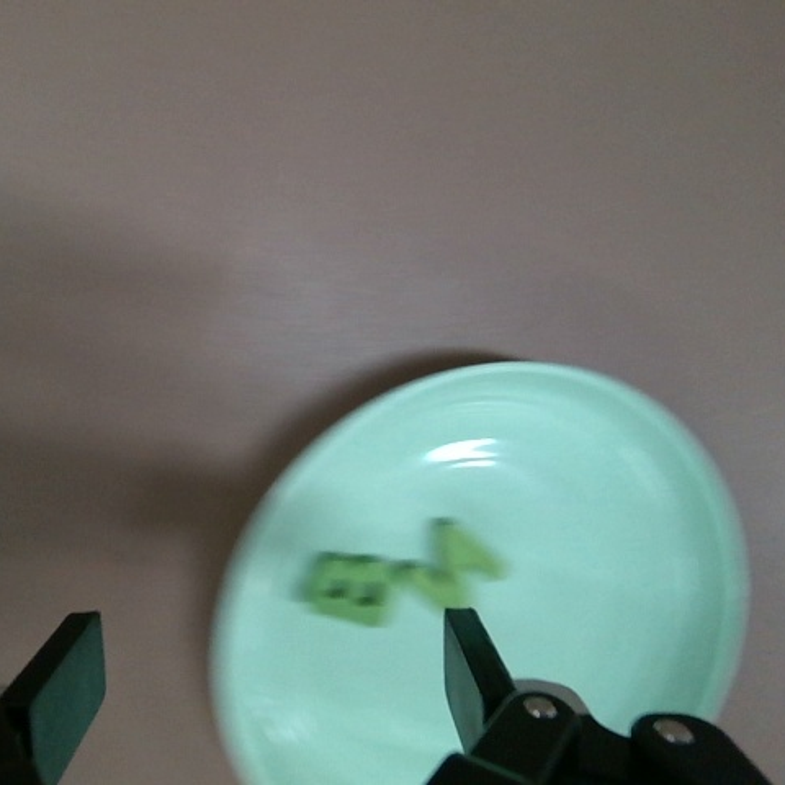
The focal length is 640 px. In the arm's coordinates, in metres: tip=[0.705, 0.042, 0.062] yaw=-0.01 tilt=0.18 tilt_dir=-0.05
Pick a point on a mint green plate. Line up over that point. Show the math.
Mint green plate: pixel (602, 507)
Where the gripper would land: (256, 564)
Offset right in the picture ≈ 0.136 m
Offset up in the picture ≈ 0.004 m
Picture right, in the arm's axes = (cos(yaw), sin(yaw)) = (cos(-0.01), sin(-0.01)) = (1.000, -0.010)
Picture up, in the arm's axes = (-sin(yaw), cos(yaw)) = (0.010, 1.000)
Move = offset right × picture right + offset up × picture up = 0.136 × (1.000, -0.010) + 0.004 × (0.010, 1.000) = (0.136, 0.003) m
Goal = tip + move = (0.705, 0.042) + (0.136, 0.003) = (0.841, 0.045) m
Length of the move = √(0.136² + 0.003²) = 0.136 m
Lined up to begin with (within 0.02 m)? 0.136 ≥ 0.02, so no
